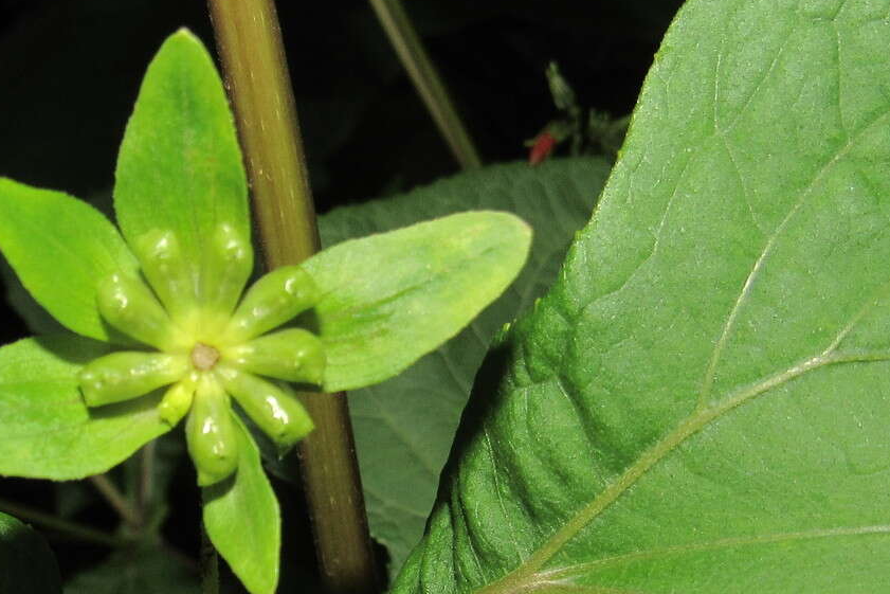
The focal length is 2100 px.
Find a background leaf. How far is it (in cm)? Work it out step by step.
Location: (450, 372)
Edges: (373, 532), (524, 167)
Apparent size = √((524 − 373)² + (532 − 167)²) = 395 px
Physical size ≈ 2.6 cm
Depth = focal length × physical size ÷ apparent size = 2100 × 2.6 ÷ 395 = 13.8 cm
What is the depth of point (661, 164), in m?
0.100
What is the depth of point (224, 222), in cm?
9.1
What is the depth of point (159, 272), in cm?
9.1
